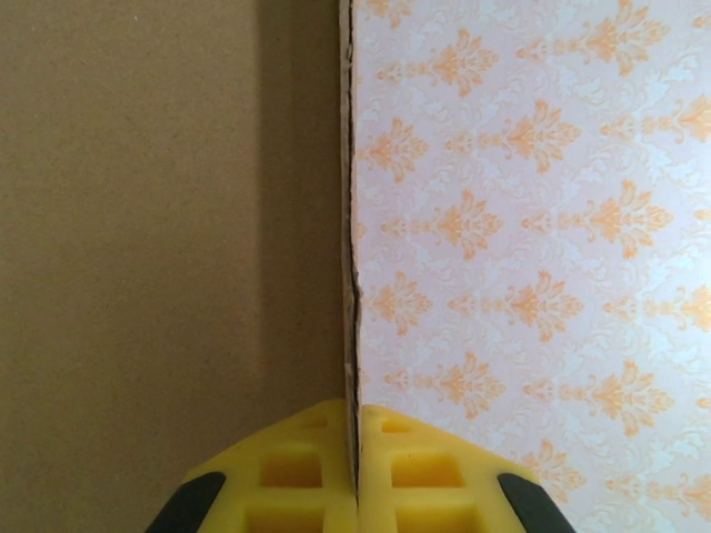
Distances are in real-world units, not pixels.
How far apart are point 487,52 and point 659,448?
35.2 centimetres

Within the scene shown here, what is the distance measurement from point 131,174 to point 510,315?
12.68 inches

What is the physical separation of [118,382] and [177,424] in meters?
0.023

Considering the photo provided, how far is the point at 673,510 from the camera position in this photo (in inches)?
13.16

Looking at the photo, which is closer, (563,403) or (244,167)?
(244,167)

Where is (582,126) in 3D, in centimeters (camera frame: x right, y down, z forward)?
(18.1, -11.1, 35.1)

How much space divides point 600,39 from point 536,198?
13.4 cm

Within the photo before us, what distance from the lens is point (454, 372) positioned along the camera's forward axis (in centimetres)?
38.9

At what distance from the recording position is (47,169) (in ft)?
0.420

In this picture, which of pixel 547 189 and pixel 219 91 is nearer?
pixel 219 91

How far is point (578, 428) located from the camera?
0.356 m

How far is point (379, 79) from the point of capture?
0.407m

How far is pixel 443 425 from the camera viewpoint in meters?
0.394

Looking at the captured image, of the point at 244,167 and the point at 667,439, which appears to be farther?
the point at 667,439

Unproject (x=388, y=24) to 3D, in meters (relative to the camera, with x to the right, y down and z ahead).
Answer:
(0.026, -0.223, 0.404)

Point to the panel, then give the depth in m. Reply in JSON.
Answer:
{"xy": [167, 221], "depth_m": 0.128}

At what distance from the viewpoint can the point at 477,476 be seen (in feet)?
0.206

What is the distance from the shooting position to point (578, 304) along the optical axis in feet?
1.163
